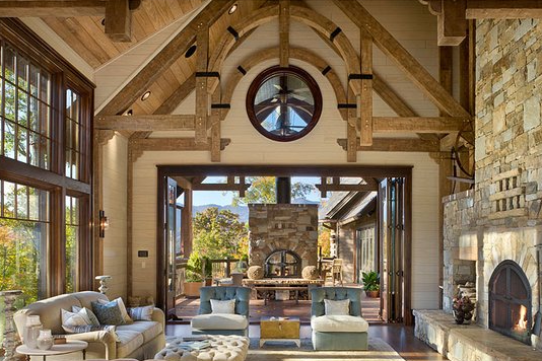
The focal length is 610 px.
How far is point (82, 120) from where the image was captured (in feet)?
30.9

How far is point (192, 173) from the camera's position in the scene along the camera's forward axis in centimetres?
1137

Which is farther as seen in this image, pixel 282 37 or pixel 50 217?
pixel 282 37

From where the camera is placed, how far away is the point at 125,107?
9.71 metres

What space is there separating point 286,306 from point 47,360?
8.02 m

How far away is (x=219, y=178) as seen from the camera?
35439mm

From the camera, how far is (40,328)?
18.0 feet

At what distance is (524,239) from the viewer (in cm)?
637

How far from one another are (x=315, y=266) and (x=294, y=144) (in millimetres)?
5538

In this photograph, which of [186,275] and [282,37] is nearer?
[282,37]

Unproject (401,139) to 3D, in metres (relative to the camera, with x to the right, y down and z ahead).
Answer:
(2.40, -0.75, 11.18)

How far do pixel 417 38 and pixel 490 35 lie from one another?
3.63 meters

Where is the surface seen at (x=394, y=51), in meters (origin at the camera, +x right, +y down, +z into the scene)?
(2.04, -2.14, 10.13)

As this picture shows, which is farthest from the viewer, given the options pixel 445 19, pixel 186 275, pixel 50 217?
pixel 186 275

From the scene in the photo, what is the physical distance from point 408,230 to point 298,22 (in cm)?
430

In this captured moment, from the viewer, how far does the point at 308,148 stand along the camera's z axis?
11.2 meters

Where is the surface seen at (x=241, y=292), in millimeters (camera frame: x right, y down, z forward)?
(-443, 1663, 8990)

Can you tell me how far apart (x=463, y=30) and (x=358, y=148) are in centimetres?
622

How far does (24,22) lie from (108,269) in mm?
4394

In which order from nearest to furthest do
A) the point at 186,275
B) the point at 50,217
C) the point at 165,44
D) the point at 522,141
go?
the point at 522,141, the point at 50,217, the point at 165,44, the point at 186,275

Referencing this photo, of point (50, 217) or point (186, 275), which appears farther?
point (186, 275)

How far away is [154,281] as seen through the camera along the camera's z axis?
1112 centimetres

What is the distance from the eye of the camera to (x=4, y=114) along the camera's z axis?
6.75m
